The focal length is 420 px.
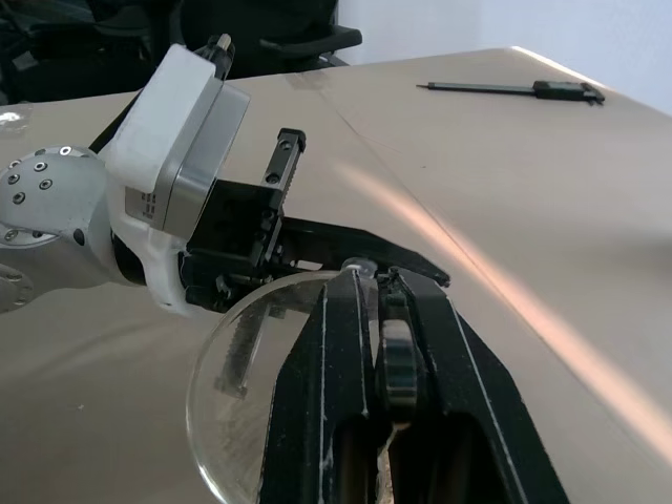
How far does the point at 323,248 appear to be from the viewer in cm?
17.6

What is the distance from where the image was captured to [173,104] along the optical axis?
4.59 inches

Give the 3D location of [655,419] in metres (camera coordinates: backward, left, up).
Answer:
(-0.217, -0.171, -0.089)

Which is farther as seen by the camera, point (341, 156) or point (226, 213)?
point (341, 156)

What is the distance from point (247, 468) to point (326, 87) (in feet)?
1.694

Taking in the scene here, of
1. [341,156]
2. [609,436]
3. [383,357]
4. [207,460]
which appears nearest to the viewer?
[383,357]

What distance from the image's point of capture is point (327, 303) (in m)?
0.075

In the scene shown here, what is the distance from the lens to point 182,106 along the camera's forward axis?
0.117 m

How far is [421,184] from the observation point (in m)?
0.381

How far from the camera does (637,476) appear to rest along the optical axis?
0.647 ft

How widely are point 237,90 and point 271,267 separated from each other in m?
0.067

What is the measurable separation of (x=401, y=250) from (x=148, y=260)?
10.0cm

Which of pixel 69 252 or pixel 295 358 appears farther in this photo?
pixel 69 252

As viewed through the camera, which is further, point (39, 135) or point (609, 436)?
point (39, 135)

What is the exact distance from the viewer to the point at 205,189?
124 millimetres

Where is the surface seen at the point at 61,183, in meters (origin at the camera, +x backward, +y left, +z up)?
(-0.179, 0.118, 0.030)

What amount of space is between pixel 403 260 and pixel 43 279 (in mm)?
163

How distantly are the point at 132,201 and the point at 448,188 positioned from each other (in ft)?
0.981

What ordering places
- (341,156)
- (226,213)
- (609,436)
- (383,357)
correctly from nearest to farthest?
(383,357), (226,213), (609,436), (341,156)

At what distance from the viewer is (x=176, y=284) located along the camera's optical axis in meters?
0.168

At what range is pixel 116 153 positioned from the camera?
114 millimetres

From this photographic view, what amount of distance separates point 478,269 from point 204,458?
23.4cm

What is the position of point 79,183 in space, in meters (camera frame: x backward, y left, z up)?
(-0.178, 0.110, 0.030)
